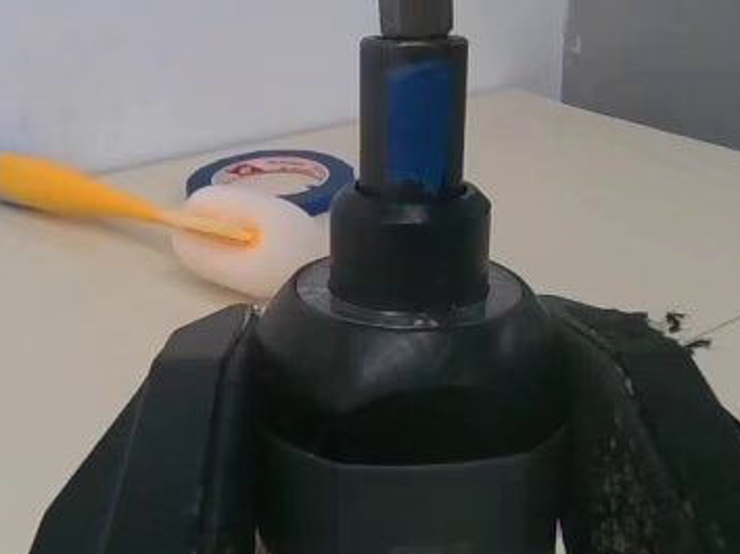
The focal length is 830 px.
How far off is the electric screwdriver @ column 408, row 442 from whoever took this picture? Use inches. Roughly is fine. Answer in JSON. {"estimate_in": 3}
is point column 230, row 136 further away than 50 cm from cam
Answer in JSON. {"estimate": true}
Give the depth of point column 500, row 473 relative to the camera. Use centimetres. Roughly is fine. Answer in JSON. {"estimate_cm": 8}
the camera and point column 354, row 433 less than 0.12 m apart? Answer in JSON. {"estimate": true}
